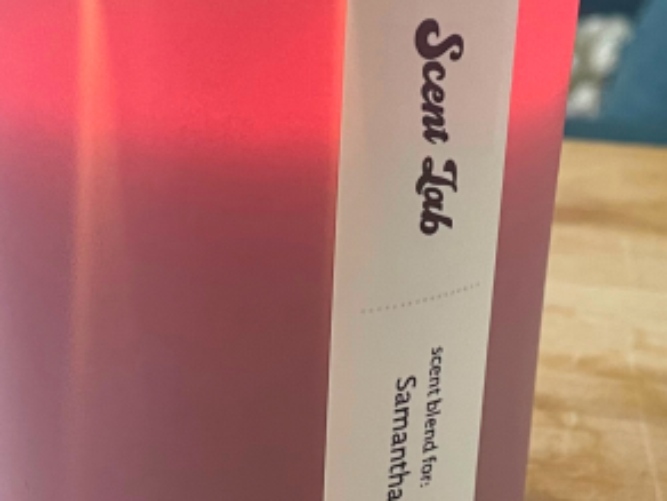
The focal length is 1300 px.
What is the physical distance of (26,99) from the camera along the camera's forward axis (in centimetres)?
22

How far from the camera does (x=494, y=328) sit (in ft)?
0.85

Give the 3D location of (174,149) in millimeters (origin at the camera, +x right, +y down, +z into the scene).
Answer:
(-27, -17, 218)

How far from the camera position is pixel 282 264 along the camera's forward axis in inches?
8.8

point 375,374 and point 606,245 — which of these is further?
point 606,245

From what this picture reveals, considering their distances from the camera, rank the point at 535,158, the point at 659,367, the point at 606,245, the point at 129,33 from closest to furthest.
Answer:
the point at 129,33, the point at 535,158, the point at 659,367, the point at 606,245

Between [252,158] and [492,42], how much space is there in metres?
0.05

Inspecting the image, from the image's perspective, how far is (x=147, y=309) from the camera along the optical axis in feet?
0.75

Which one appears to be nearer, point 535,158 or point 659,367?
point 535,158

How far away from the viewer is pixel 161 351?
231 millimetres

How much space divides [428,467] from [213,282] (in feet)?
0.20

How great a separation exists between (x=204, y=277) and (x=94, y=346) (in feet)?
0.08

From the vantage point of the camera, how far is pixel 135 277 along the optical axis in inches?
8.9

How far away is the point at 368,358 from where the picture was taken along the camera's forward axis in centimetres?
24

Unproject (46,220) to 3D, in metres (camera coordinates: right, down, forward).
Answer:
(-0.05, -0.01, 0.23)

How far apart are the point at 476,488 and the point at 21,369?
0.10m

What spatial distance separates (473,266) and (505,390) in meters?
0.04

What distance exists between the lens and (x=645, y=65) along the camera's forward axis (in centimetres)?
129

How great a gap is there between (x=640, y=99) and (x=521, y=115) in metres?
1.04

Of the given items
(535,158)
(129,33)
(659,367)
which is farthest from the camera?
(659,367)

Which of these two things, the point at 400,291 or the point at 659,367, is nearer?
the point at 400,291

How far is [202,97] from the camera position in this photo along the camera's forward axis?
0.21 meters

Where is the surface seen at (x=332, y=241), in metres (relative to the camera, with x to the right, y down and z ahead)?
(0.00, 0.00, 0.22)
